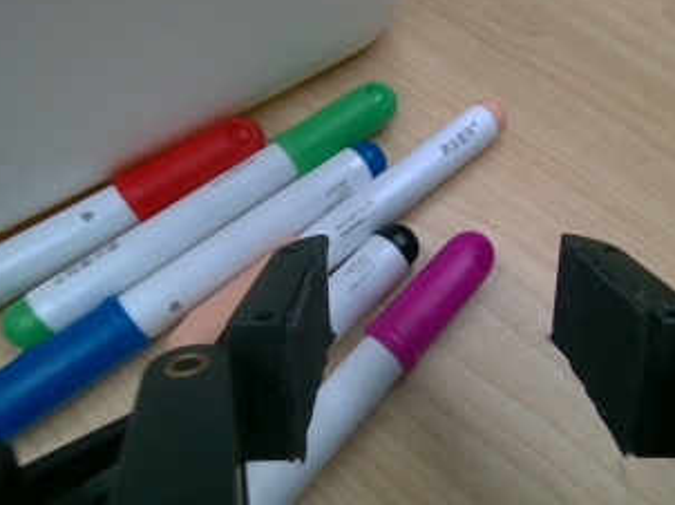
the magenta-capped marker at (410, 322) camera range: 5 inches
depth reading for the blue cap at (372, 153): 6 inches
